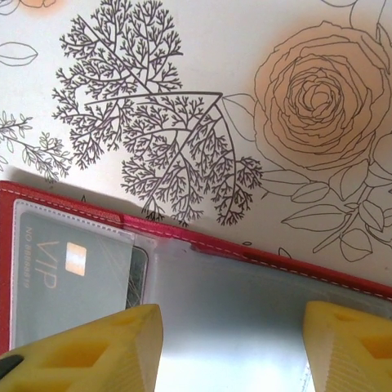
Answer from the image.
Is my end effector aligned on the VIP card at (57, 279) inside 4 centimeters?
No.

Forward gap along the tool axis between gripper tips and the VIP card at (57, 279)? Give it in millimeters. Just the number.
26

